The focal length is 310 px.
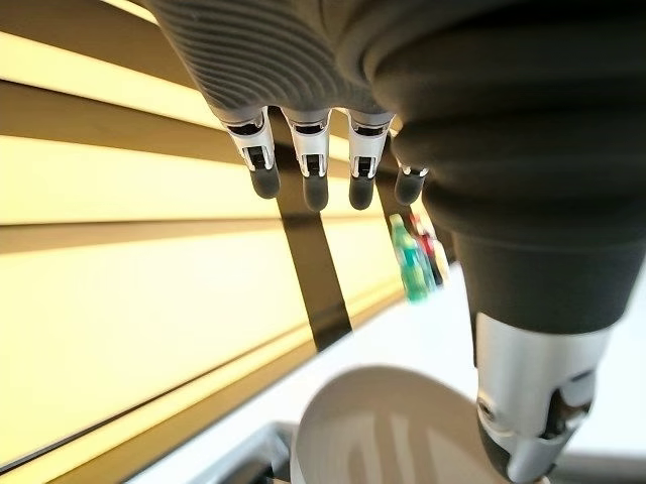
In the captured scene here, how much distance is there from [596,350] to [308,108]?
9.9cm

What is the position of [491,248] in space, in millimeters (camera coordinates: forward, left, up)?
(68, -35, 2)

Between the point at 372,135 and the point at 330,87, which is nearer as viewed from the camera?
the point at 330,87

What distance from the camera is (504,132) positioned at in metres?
0.05

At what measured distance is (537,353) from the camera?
0.252 ft

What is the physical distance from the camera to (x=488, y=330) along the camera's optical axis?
0.287ft

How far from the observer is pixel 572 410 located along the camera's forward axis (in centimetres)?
8.7

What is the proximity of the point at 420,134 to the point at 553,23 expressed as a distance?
2.4 cm

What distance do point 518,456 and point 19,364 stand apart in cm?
35.7

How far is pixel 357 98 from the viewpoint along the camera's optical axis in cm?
8.8

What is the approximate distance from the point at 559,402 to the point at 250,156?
0.15 m

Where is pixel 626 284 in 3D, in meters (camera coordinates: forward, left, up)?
(0.065, -0.062, -0.005)

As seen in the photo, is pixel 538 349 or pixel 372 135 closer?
pixel 538 349

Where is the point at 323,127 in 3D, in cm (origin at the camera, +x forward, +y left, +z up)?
(14.2, 0.3, 5.9)

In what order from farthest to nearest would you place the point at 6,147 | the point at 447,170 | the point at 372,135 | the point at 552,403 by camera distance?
the point at 6,147, the point at 372,135, the point at 552,403, the point at 447,170

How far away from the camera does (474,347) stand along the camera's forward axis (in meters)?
0.10

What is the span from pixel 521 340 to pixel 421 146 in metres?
0.05

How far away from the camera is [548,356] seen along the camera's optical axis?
7.6 centimetres

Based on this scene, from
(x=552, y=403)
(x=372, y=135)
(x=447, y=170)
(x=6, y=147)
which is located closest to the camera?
(x=447, y=170)

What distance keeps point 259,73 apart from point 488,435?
0.13 meters

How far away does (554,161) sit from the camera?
0.164 feet

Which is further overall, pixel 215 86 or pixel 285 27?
pixel 215 86

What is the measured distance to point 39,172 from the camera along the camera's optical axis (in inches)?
11.63
